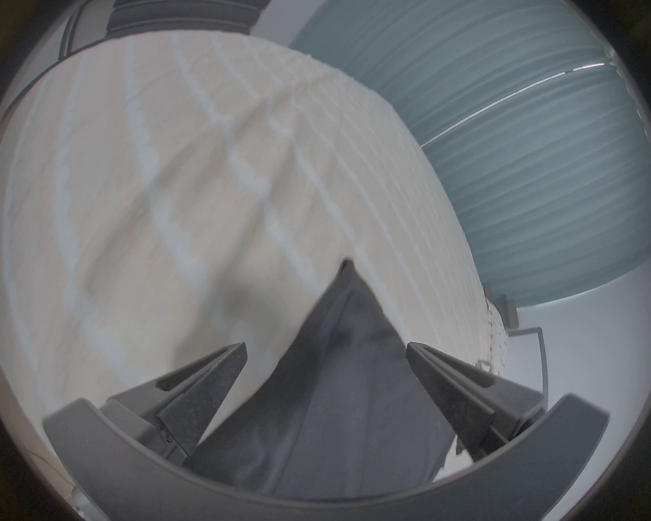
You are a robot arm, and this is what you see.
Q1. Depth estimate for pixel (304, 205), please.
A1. Approximately 0.170m

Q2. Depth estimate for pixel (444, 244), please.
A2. Approximately 0.488m

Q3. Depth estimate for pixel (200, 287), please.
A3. Approximately 0.098m

